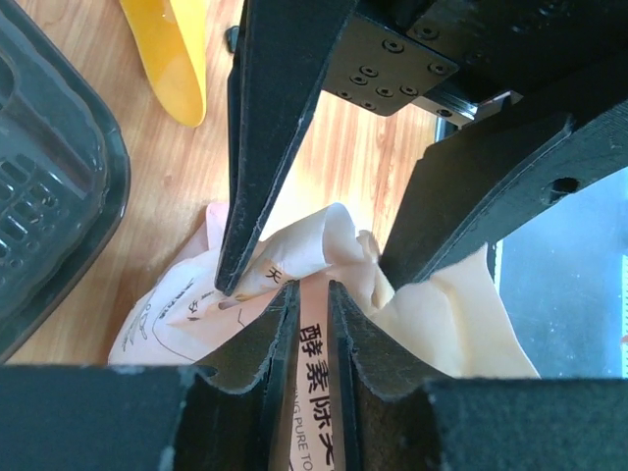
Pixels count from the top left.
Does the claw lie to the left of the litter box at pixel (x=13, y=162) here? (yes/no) no
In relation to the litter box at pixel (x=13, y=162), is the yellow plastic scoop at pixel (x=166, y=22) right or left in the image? right
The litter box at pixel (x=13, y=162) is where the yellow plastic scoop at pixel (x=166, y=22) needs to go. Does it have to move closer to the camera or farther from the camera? closer
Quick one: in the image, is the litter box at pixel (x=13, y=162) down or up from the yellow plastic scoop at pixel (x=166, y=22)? down
